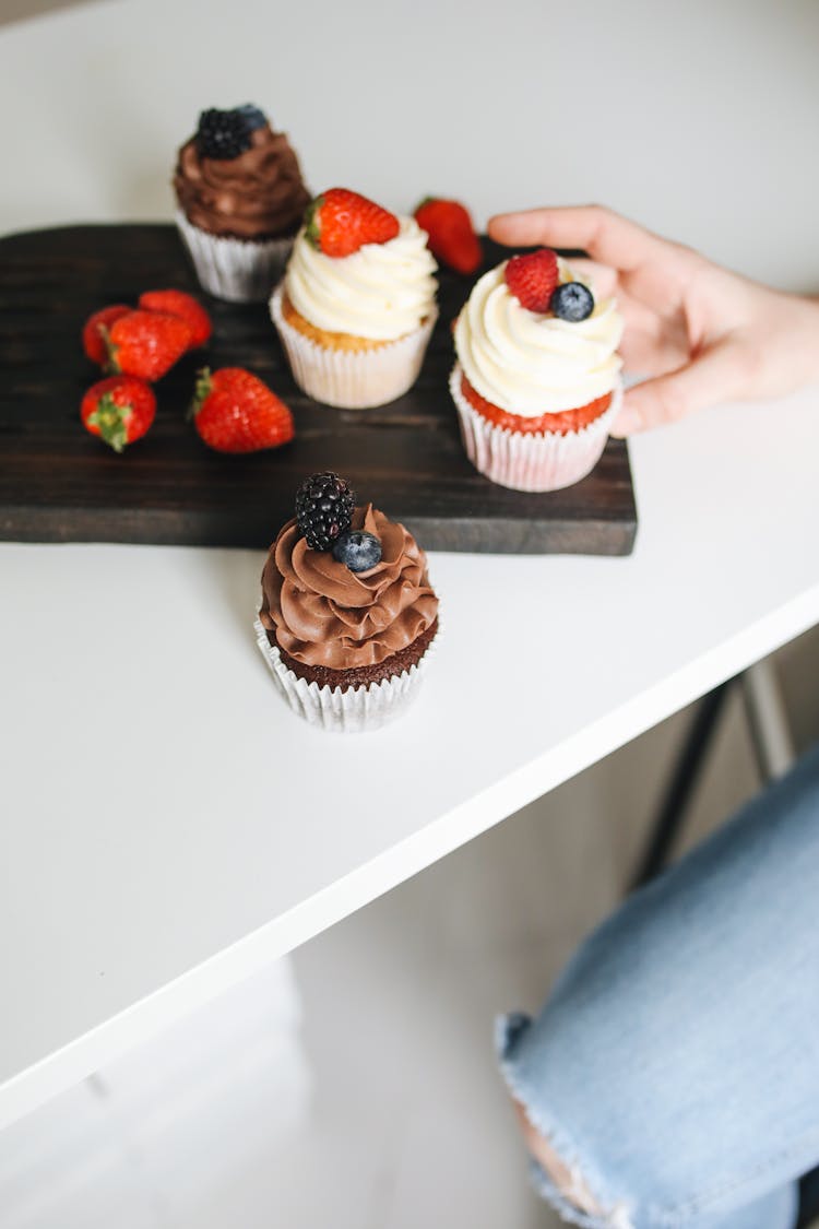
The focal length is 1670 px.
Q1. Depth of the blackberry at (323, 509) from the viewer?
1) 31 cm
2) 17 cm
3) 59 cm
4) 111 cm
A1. 3) 59 cm

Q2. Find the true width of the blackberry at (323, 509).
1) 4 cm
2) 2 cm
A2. 2) 2 cm

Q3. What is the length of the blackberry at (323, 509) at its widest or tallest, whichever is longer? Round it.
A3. 3 cm

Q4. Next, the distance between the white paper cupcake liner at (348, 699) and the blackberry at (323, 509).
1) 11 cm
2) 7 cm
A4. 2) 7 cm

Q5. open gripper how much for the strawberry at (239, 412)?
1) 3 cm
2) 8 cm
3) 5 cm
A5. 1) 3 cm

